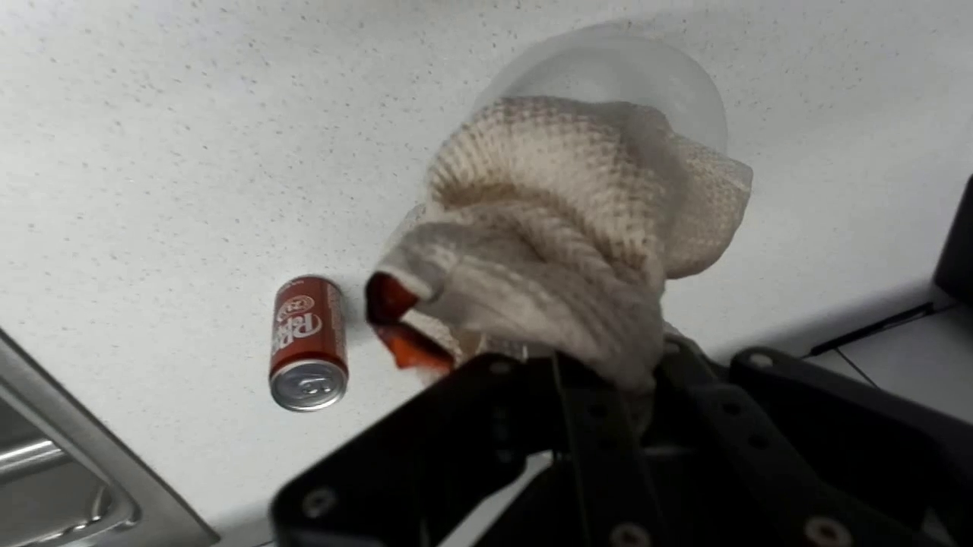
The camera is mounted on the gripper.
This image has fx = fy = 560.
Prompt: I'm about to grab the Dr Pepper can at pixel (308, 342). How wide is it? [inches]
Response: roughly 2.1 in

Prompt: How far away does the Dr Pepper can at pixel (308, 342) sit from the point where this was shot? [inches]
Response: Approximately 15.9 in.

